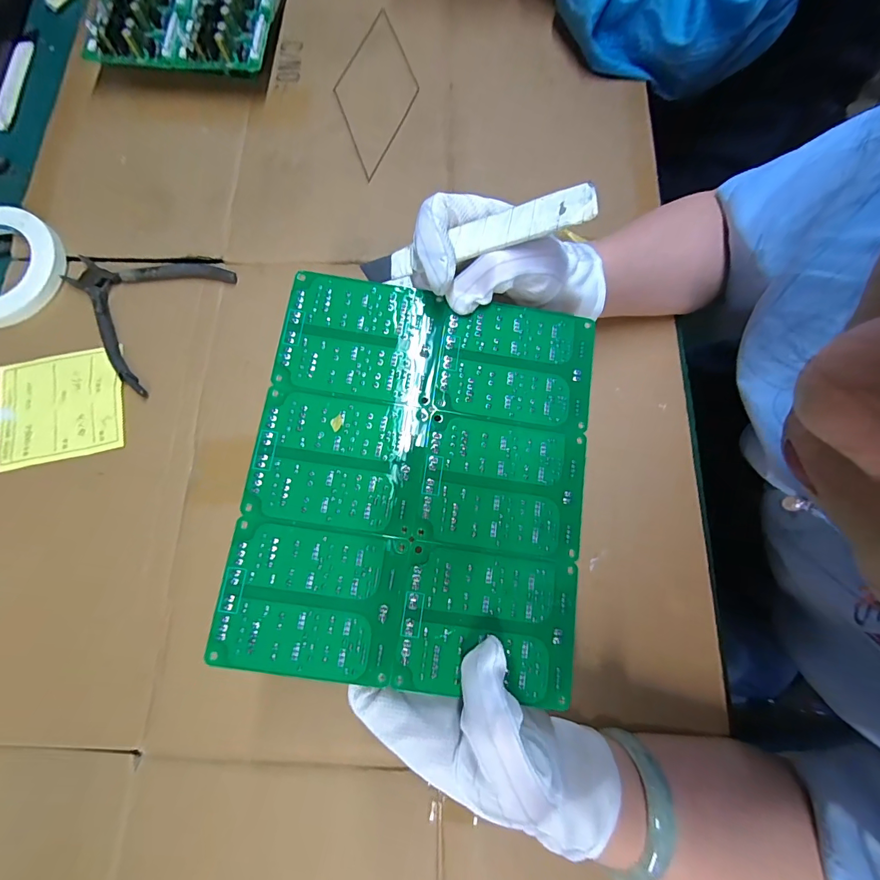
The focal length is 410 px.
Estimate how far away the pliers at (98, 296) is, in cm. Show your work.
Edges: (63, 280), (237, 280)
Physical size across the view ≈ 15.7 cm
Apparent size = 237 - 63 = 174 px
Depth = focal length × physical size / apparent size = 410 × 15.7 / 174 = 37.0 cm
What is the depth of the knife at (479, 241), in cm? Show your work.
Edges: (365, 279), (596, 194)
Physical size across the view ≈ 13.7 cm
Apparent size = √((596 - 365)² + (279 - 194)²) = 246 px
Depth = focal length × physical size / apparent size = 410 × 13.7 / 246 = 22.8 cm
